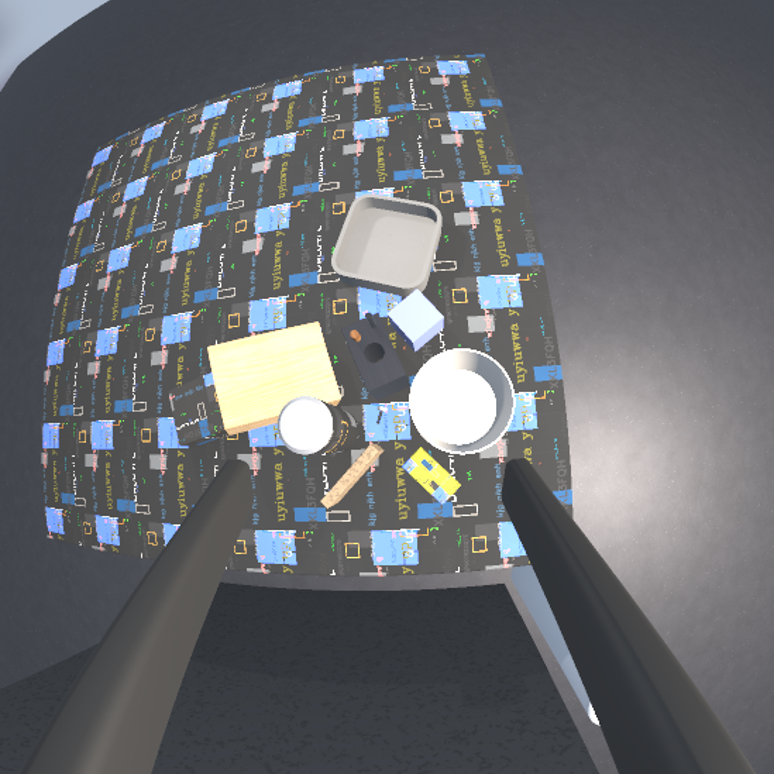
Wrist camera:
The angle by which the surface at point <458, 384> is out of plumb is 90°.
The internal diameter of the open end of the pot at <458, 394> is 11 cm.
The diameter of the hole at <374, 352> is 2 cm.
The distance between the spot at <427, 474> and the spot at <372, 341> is 16 cm.
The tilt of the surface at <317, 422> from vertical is 90°.
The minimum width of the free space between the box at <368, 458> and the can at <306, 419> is 2 cm.
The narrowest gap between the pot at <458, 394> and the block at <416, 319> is 3 cm.
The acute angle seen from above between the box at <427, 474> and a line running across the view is 44°.
